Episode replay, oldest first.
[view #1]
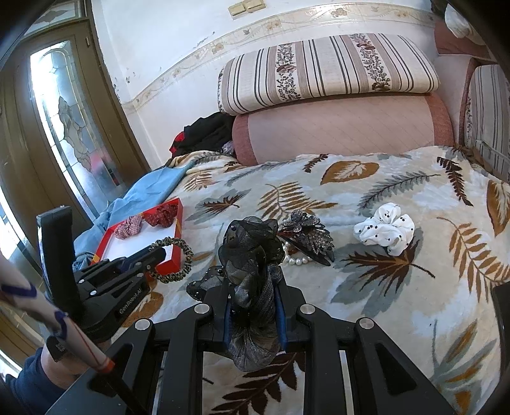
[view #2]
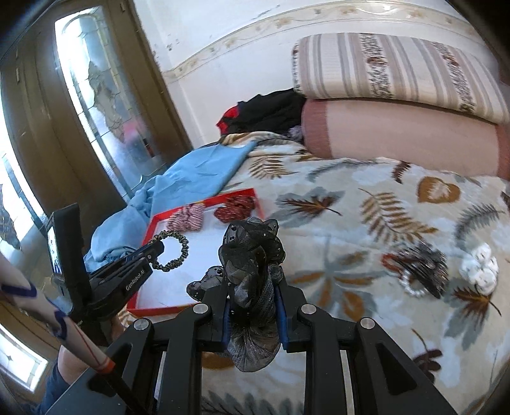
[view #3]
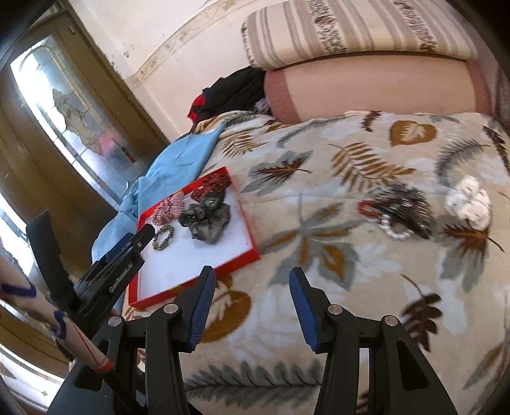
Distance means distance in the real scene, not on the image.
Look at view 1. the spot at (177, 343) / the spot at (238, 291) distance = 4.3 cm
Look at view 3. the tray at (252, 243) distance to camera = 27.3 cm
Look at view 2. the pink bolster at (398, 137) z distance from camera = 40.5 cm
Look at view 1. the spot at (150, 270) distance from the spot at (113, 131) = 132.4 cm
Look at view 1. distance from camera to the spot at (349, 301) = 19.3 cm
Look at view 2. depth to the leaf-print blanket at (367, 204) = 34.3 cm
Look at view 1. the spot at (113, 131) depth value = 98.9 cm
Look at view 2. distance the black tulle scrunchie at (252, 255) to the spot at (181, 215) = 35.0 cm
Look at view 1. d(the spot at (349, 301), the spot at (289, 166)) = 42.8 cm
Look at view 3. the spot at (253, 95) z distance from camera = 63.9 cm
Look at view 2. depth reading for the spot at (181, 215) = 42.3 cm
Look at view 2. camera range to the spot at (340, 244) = 29.3 cm
